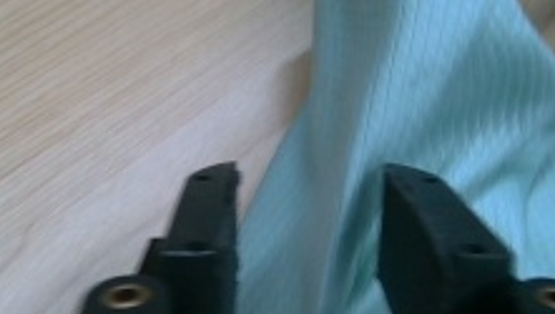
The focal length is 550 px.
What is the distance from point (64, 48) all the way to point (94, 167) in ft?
0.138

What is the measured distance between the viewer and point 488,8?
4.40 inches

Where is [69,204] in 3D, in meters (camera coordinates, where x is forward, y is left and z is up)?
(0.142, 0.055, -0.013)

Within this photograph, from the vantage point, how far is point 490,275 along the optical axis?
0.236 feet

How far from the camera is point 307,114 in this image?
0.159m

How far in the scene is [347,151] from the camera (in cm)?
11.1

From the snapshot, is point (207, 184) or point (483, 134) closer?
point (207, 184)

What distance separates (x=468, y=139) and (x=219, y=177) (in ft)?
0.205

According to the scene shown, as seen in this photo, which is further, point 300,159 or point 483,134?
point 300,159

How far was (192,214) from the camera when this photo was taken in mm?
85

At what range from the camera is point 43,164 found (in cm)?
14.6

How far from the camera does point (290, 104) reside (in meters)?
0.166

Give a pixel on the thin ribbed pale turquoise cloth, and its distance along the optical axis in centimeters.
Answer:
(425, 91), 10.9 centimeters

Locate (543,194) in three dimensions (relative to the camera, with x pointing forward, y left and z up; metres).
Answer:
(0.159, -0.076, -0.011)

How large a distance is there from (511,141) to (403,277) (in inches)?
2.53

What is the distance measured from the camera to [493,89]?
0.406 feet

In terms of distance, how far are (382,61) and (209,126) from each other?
66 millimetres

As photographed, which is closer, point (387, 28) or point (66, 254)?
point (387, 28)
